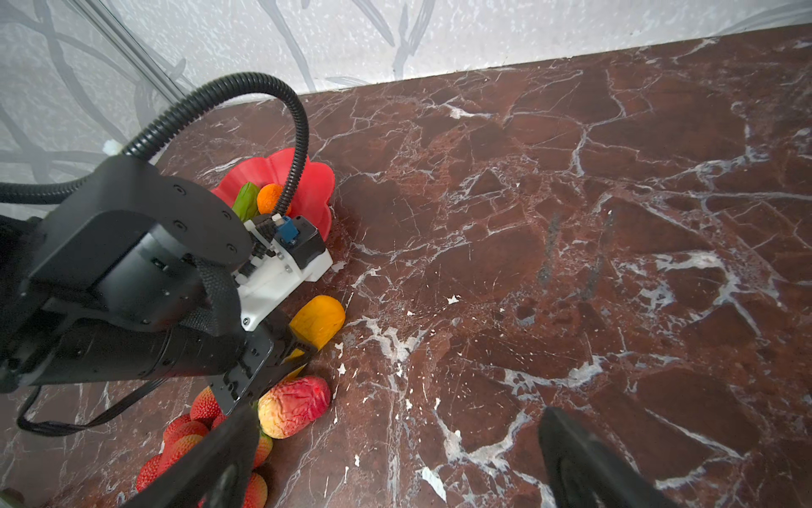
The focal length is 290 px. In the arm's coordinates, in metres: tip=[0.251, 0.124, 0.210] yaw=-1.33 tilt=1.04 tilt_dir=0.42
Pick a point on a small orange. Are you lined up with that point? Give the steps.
Small orange: at (263, 196)
Spot straight below the gripper: (455, 432)
Error right in the image ≈ -0.239 m
Error up in the image ≈ 0.278 m
Image right, in the arm's axes = (cos(yaw), sin(yaw)) = (cos(-1.33), sin(-1.33)) = (0.238, -0.971)
Image up, in the arm's axes = (-sin(yaw), cos(yaw)) = (0.971, 0.238)
Move = error right × image right + error up × image up = -0.239 × (0.238, -0.971) + 0.278 × (0.971, 0.238) = (0.213, 0.298) m
Goal = tip + move = (0.251, 0.124) + (0.213, 0.298) = (0.464, 0.422) m
Length of the move = √(0.213² + 0.298²) = 0.366 m
Lined up (within 0.02 m)? 0.366 ≥ 0.02, so no
